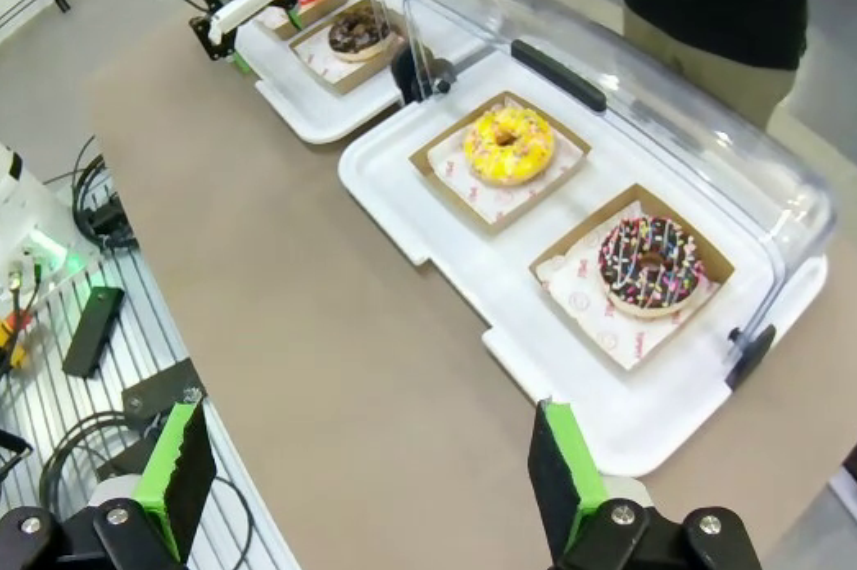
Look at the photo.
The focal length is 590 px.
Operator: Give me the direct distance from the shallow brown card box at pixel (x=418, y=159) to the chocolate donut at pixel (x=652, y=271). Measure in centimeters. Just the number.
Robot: 26.8
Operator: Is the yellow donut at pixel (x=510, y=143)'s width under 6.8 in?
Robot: yes
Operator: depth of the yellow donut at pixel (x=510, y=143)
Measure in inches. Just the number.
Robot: 23.2
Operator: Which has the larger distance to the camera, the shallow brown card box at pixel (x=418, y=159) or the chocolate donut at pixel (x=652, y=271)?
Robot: shallow brown card box
